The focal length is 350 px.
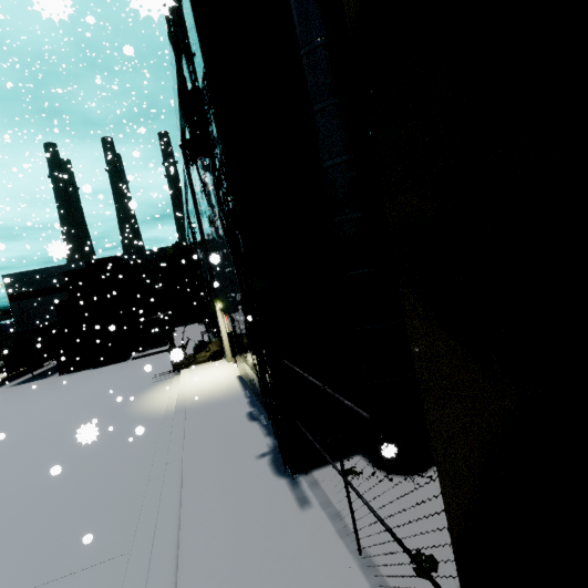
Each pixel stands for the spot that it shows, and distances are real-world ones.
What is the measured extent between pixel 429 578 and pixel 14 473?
1096 cm

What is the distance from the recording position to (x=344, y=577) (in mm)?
3771

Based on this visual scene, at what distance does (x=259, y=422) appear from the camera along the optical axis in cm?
852

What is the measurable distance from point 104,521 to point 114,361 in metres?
22.5

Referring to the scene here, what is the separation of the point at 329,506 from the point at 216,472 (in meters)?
2.53

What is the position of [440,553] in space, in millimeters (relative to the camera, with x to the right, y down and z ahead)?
(1565, 2806, 3856)

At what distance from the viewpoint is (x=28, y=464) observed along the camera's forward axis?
9.55 metres

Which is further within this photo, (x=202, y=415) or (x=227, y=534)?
(x=202, y=415)

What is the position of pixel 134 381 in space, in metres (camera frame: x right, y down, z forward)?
(-8.28, 4.59, 18.03)

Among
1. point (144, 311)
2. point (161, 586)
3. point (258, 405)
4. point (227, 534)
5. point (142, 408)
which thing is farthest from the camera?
point (144, 311)

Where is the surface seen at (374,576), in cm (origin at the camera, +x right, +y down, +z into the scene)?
(82, 292, 366)

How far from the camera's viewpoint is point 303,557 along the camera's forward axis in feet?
13.6

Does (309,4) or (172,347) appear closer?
(309,4)

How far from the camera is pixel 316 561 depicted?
159 inches

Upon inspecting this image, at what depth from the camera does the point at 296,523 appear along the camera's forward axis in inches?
187

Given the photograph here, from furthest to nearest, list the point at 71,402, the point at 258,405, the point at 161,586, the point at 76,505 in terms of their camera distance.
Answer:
the point at 71,402
the point at 258,405
the point at 76,505
the point at 161,586

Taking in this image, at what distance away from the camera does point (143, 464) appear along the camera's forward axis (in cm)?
809

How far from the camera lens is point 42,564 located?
5313 mm

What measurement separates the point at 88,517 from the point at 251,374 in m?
4.98

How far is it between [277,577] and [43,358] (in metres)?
29.3

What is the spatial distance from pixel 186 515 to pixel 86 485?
12.2ft

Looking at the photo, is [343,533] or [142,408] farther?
[142,408]

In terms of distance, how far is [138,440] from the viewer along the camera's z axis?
31.8ft
